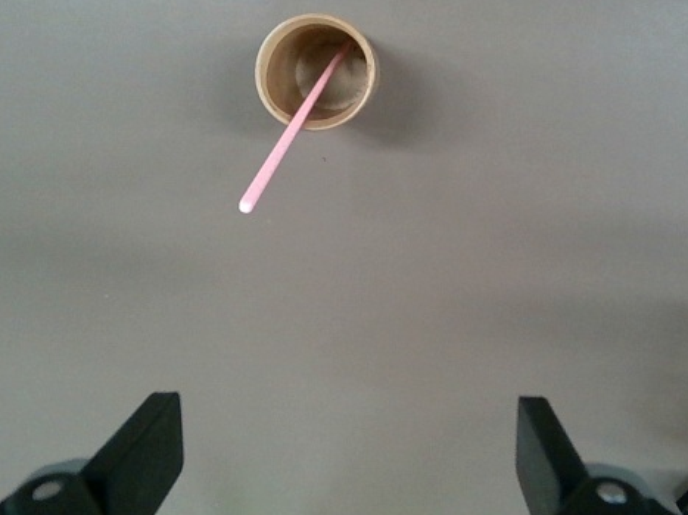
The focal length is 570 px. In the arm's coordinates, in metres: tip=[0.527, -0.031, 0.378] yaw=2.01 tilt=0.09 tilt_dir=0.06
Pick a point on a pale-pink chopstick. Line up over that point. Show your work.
Pale-pink chopstick: at (268, 167)
Spot straight below the gripper: (390, 185)
Offset right in the picture ≈ -0.070 m
Offset up in the picture ≈ 0.042 m
Picture right, in the arm's axes = (cos(yaw), sin(yaw)) = (cos(2.01), sin(2.01)) = (-0.425, 0.905)
Picture up, in the arm's axes = (-sin(yaw), cos(yaw)) = (-0.905, -0.425)
Move = offset right × picture right + offset up × picture up = -0.070 × (-0.425, 0.905) + 0.042 × (-0.905, -0.425) = (-0.008, -0.081) m
Goal = tip + move = (0.527, -0.031) + (-0.008, -0.081) = (0.519, -0.112) m
Distance to move = √((-0.008)² + (-0.081)²) = 0.081 m
Lined up before moving (within 0.02 m)? 0.081 ≥ 0.02, so no
